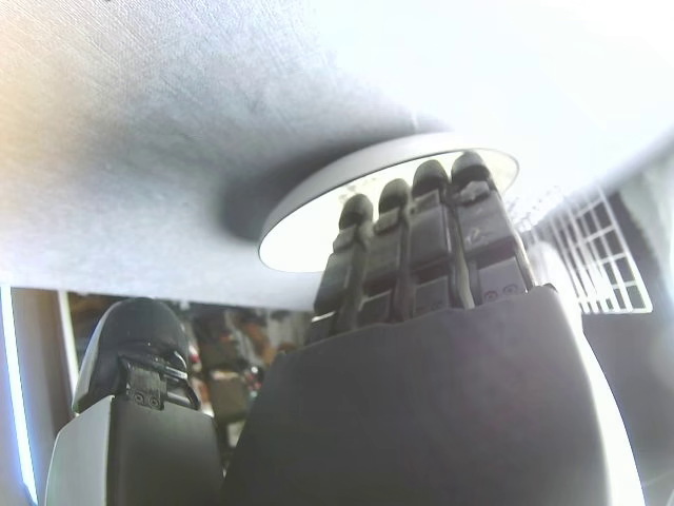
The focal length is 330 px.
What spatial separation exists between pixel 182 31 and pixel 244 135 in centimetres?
5.5

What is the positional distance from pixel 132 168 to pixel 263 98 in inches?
2.74

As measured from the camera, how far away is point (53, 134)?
0.113 m

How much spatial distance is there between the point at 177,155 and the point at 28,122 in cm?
5.0

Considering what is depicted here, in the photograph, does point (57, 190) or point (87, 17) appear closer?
point (87, 17)

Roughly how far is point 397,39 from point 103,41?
0.093 m

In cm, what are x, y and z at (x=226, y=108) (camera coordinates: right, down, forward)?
(-5.1, -5.8, 12.7)

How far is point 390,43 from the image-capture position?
0.393 ft

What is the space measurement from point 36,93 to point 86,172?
1.85 inches

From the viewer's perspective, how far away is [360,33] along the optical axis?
112 mm

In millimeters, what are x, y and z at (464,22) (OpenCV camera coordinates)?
(39, -87, 119)

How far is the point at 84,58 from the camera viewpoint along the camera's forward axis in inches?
3.59

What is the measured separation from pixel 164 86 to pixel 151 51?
0.049 ft

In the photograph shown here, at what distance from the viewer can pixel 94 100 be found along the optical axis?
0.106m

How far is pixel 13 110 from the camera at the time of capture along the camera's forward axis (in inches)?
3.88

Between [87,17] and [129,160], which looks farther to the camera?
[129,160]

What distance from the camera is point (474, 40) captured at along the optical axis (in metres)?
0.130

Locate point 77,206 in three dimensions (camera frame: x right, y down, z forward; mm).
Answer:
(-140, -25, 159)

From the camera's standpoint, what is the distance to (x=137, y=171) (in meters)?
0.147

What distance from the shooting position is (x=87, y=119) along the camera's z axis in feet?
0.366
